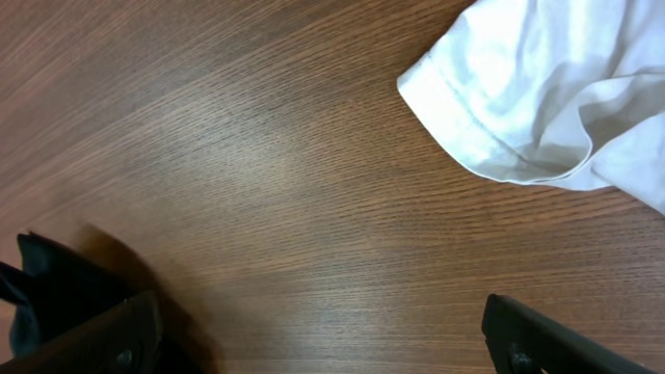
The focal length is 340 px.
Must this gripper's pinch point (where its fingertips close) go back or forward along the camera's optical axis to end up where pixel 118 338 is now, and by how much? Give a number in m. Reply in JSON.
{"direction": "back", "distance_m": 0.020}

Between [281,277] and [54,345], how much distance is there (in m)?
0.202

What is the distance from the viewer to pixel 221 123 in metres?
0.236

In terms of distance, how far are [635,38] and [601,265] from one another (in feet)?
0.372

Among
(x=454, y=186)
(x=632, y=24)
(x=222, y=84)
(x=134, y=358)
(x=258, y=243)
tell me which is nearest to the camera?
(x=134, y=358)

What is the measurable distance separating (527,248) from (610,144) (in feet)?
0.236

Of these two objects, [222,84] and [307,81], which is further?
[222,84]

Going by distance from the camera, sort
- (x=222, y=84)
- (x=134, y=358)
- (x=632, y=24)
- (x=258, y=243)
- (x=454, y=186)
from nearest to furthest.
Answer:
1. (x=134, y=358)
2. (x=632, y=24)
3. (x=454, y=186)
4. (x=222, y=84)
5. (x=258, y=243)

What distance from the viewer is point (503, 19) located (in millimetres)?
156

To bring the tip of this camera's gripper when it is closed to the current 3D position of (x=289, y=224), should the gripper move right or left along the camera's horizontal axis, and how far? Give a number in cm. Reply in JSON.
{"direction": "left", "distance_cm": 2.8}

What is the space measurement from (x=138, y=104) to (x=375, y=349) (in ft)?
0.848

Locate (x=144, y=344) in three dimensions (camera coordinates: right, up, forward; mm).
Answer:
(-47, -40, 85)

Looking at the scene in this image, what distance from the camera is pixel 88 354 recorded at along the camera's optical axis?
0.215 feet

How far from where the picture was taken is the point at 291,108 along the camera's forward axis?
215 millimetres

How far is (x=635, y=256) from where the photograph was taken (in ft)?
0.569

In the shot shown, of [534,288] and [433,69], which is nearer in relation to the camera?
[433,69]

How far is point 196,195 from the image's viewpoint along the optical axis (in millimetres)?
264

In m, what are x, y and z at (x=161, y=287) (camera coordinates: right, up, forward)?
(-0.157, -0.095, 0.314)

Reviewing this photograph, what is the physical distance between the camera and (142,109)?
0.257m

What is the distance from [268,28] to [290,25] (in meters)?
0.015

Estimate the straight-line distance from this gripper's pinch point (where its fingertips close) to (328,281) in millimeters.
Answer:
154

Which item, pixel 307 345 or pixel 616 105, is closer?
pixel 616 105

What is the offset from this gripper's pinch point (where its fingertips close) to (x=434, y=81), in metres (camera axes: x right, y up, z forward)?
(0.054, 0.088, 0.076)

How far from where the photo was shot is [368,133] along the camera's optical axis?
0.203 metres

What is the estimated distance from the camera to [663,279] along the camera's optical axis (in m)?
0.172

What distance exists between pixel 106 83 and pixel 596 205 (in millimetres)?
338

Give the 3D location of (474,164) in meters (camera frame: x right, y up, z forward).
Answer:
(0.078, 0.012, 0.180)
